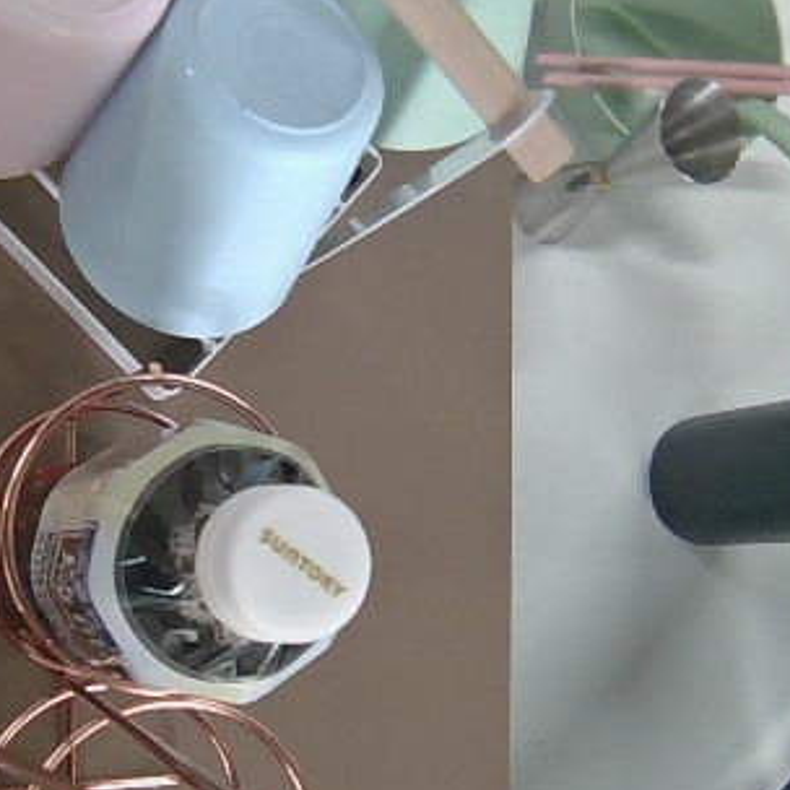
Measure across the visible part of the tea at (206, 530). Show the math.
Physical size ≈ 6.0 cm
Opposite edges: (173, 689), (229, 425)
Size in the image = √((229 - 173)² + (689 - 425)²) = 270 px
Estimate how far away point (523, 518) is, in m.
0.624
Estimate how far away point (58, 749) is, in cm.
42.7
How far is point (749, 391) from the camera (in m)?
0.681
